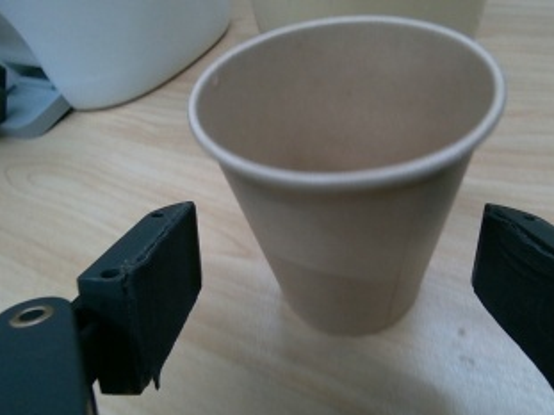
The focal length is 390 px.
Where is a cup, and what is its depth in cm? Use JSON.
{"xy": [344, 111], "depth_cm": 13.3}
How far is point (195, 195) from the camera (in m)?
0.19
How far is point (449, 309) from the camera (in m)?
0.14
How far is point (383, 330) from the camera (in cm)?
13.4
